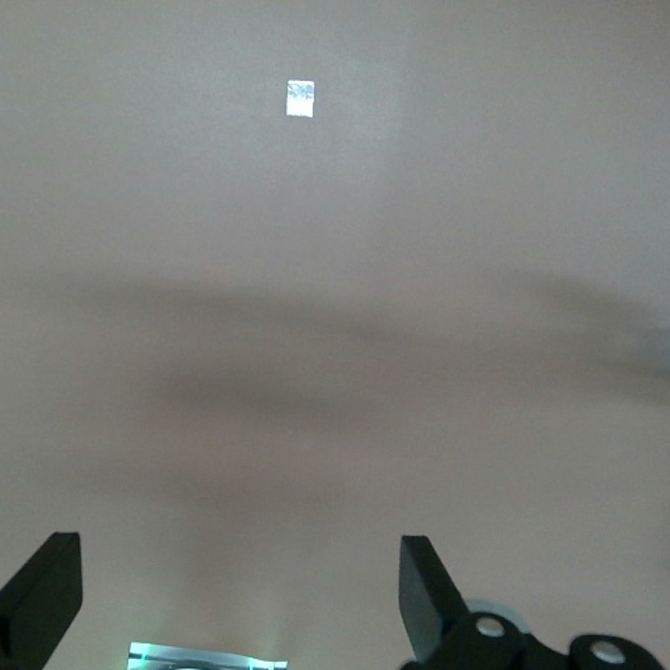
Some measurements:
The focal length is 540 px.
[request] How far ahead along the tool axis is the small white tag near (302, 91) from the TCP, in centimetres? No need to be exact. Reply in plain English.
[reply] The forward offset of the small white tag near (302, 91) from the gripper's fingertips along the gripper's axis is 35cm.
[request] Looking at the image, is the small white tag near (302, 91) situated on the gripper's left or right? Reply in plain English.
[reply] Aligning the TCP with the small white tag near (302, 91) requires a shift to the right.
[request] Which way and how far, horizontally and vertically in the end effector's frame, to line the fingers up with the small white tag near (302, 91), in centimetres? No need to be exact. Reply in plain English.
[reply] To center the small white tag near (302, 91) on the tool axis, the gripper moves 3cm to the right and 26cm up.
